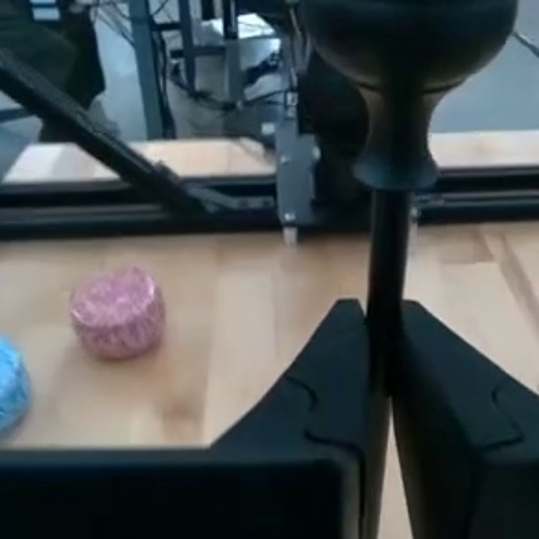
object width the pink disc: 6 centimeters
